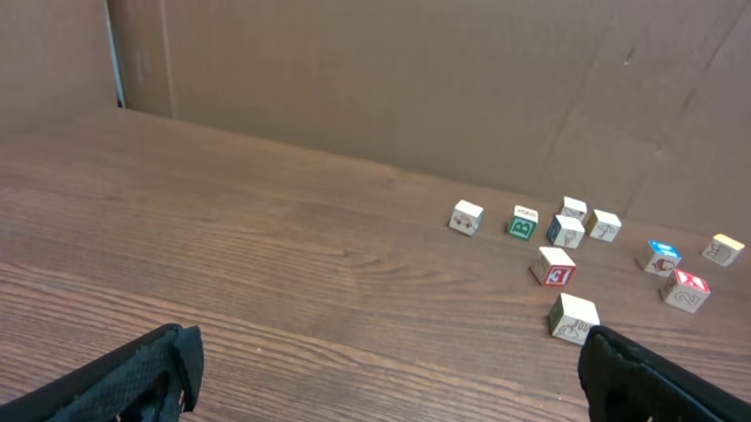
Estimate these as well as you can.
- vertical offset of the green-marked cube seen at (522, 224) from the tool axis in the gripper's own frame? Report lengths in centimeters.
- Down: 15.2 cm.
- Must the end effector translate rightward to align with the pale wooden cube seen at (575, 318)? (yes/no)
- Yes.
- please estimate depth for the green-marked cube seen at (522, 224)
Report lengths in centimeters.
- 47.7 cm.
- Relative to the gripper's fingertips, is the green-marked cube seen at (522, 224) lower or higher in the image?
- Higher.
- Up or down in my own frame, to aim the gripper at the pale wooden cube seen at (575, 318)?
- Down.
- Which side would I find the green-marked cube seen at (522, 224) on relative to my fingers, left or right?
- Right.
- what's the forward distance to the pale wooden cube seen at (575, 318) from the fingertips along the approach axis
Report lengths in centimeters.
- 18.1 cm.
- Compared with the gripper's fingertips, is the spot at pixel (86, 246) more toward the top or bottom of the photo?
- Top.
